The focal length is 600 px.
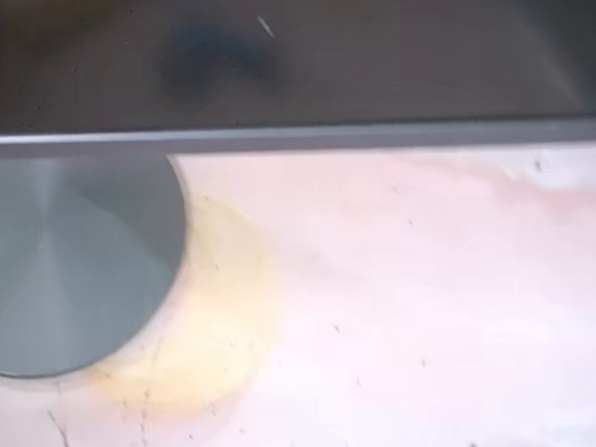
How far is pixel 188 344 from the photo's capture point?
15.71 inches

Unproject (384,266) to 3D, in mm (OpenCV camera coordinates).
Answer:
(53, 25, 447)

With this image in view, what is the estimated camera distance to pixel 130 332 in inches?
15.11

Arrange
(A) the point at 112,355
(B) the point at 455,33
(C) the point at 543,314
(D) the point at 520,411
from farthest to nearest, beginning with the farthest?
(C) the point at 543,314 > (D) the point at 520,411 > (A) the point at 112,355 > (B) the point at 455,33

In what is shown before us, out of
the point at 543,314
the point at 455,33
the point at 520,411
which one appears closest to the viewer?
the point at 455,33

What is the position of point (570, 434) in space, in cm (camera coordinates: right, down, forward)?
(15.2, 11.3, 41.9)

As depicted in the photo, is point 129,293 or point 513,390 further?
point 513,390

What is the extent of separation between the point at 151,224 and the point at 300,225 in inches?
4.27

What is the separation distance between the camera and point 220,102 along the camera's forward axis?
0.237m

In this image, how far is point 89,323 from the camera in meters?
0.383

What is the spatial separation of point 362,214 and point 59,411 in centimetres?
24.6

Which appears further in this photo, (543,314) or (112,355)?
(543,314)

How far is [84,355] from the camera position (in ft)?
1.225

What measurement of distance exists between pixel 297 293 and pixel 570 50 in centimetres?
23.1

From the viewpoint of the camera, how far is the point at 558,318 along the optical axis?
450mm

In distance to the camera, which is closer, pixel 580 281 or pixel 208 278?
pixel 208 278

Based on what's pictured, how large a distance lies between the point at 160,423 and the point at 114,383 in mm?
37

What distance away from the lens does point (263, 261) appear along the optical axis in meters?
0.432

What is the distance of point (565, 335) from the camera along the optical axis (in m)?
0.446

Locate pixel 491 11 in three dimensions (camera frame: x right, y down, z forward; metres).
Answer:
(0.064, -0.070, 0.222)

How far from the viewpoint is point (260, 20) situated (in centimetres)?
20.3

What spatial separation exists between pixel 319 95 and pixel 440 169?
0.858 feet

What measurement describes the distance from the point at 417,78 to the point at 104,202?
257mm
